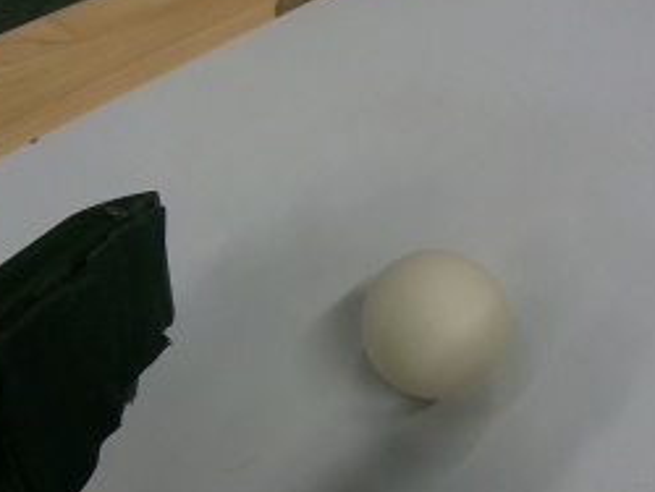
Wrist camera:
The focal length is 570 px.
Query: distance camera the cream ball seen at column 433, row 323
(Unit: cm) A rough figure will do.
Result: About 14 cm from the camera.
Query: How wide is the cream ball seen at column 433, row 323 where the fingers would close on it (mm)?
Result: Around 40 mm across.
